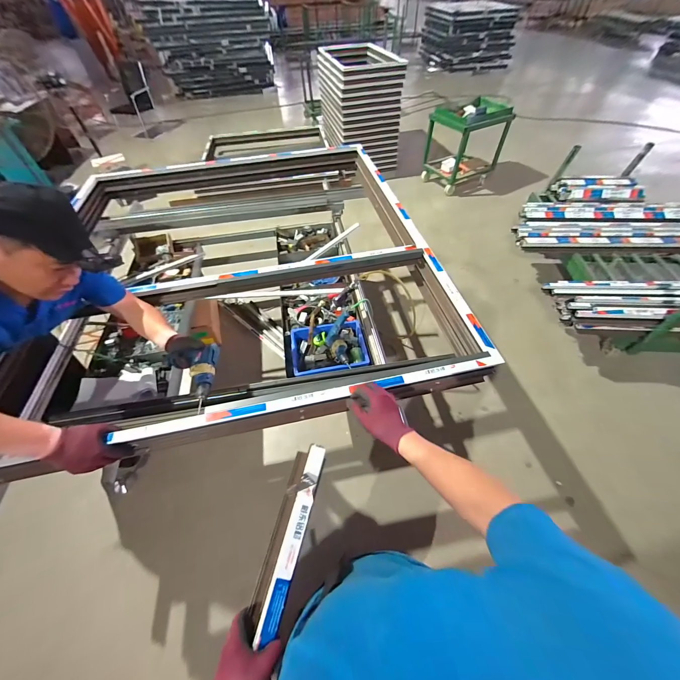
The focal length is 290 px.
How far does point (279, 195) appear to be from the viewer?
7.553ft

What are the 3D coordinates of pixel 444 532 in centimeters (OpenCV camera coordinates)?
(49.0, 89.9, 135.1)

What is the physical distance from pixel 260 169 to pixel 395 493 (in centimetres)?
218.0

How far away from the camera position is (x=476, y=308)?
100.20 inches

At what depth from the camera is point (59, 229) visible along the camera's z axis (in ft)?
2.204

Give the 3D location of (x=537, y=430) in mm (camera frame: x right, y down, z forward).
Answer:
(1164, 534, 1699)

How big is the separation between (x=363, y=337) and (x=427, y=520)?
936mm

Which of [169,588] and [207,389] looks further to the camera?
[169,588]

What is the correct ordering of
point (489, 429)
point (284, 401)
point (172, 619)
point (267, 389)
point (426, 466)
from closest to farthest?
point (426, 466) < point (284, 401) < point (267, 389) < point (172, 619) < point (489, 429)

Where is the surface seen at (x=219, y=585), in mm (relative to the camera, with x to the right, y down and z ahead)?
(-518, 1055, 1243)

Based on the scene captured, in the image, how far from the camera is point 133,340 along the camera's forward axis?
4.886 ft

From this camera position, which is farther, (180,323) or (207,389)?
(180,323)

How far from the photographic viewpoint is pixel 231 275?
3.631 feet

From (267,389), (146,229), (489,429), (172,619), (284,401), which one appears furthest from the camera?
(146,229)

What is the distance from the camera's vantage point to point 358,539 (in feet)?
4.717

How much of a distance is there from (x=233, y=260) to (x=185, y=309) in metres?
0.654

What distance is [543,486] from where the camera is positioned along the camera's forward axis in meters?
1.478

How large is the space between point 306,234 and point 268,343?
815 mm

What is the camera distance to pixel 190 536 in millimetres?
1327

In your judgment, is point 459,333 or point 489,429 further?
point 489,429

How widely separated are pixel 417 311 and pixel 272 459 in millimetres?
1566

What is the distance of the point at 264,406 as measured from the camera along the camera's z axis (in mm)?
789

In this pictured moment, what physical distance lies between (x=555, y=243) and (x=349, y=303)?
6.102 feet
